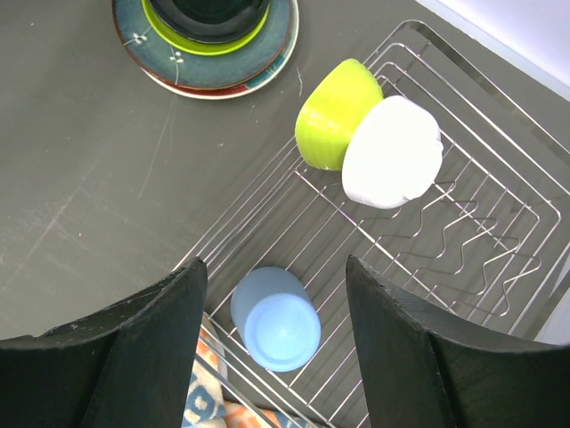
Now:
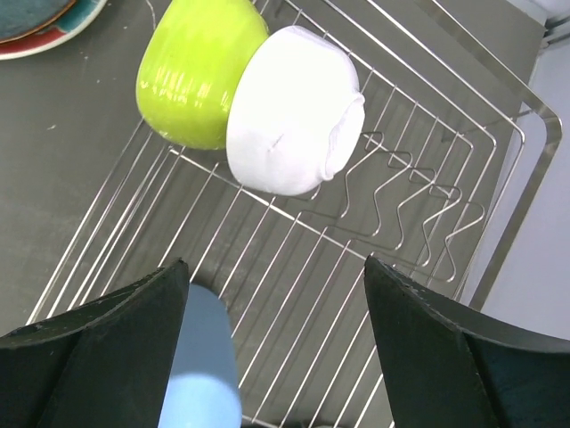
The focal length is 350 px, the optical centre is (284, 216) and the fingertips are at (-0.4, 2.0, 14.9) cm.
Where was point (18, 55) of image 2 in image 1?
[219, 98]
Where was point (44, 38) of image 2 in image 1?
[235, 90]
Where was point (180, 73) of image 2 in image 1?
[325, 114]
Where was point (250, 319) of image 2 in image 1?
[322, 319]
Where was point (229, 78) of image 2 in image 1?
[352, 123]
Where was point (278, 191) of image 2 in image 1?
[371, 203]
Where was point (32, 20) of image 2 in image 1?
[234, 79]
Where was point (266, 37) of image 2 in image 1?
[381, 99]
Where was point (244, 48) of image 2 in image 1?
[365, 105]
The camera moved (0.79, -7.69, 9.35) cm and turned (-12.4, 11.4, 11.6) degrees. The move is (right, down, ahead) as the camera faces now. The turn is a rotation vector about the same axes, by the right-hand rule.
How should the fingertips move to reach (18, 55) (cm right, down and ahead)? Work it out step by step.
Match in image 1: (219, 98)
Lens distortion: small
Corrected for the turn = (219, 98) rotated by (12.4, -11.4, -11.6) degrees = (96, 20)
Parallax in x = 96 − 18 = 78 px
Pixels from centre = 96 − 284 = -188 px
Depth = (focal length × move right − pixels from centre × move ahead) ÷ parallax = (350 × 0.79 − (-188) × 9.35) ÷ 78 = (276.5 − (-1757.8)) ÷ 78 = 2034.3 ÷ 78 = 26.1 cm
Right of the camera ≈ -20.1 cm
Down from the camera ≈ -12.2 cm
Offset = (right, down, depth) − fingertips = (-20.1, -12.2, 26.1) − (-0.4, 2.0, 14.9) = (-19.7, -14.2, 11.2) cm
Between the fingers? no
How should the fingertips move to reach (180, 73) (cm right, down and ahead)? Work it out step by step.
Match in image 1: (325, 114)
Lens distortion: small
Corrected for the turn = (325, 114) rotated by (12.4, -11.4, -11.6) degrees = (224, 25)
Parallax in y = 25 − 73 = -48 px
Pixels from centre = 25 − 216 = -191 px
Depth = (focal length × move down − pixels from centre × move ahead) ÷ parallax = (350 × (-7.69) − (-191) × 9.35) ÷ (-48) = (-2691.5 − (-1785.85)) ÷ (-48) = -905.65 ÷ (-48) = 18.9 cm
Right of the camera ≈ -5.7 cm
Down from the camera ≈ -7.8 cm
Offset = (right, down, depth) − fingertips = (-5.7, -7.8, 18.9) − (-0.4, 2.0, 14.9) = (-5.3, -9.8, 4.0) cm
Between the fingers? no
